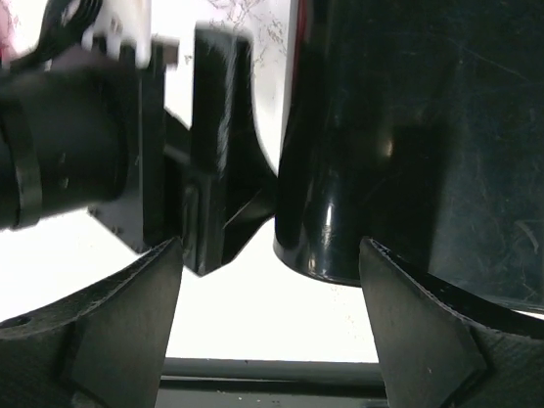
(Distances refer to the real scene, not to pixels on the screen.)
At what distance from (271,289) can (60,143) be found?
0.902 feet

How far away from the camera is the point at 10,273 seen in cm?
43.3

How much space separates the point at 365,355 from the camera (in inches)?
14.63

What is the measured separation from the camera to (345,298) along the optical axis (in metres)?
0.36

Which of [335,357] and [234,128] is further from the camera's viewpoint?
[335,357]

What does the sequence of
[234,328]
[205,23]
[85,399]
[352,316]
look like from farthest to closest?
1. [234,328]
2. [352,316]
3. [205,23]
4. [85,399]

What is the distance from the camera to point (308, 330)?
0.38m

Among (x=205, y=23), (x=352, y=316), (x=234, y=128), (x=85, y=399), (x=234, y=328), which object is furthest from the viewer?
(x=234, y=328)

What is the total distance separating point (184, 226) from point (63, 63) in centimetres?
8.7

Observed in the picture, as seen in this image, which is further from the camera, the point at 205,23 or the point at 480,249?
the point at 205,23

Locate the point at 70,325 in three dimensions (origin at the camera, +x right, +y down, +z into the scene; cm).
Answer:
(-3.8, 2.3, 7.2)

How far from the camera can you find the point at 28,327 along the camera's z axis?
7.1cm

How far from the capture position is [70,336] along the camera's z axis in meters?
0.07

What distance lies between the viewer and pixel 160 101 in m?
0.14

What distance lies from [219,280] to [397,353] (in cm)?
29.2

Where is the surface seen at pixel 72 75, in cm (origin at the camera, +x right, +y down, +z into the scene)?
(-7.4, -4.8, 14.0)

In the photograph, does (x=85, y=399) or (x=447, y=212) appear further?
(x=447, y=212)

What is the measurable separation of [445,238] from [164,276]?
0.344 ft

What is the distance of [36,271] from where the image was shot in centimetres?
42.5

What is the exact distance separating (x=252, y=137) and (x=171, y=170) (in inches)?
1.47

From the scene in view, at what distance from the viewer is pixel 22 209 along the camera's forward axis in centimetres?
12.7

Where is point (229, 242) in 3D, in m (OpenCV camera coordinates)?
(-0.020, 0.018, 0.183)

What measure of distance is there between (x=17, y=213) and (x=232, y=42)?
0.302ft
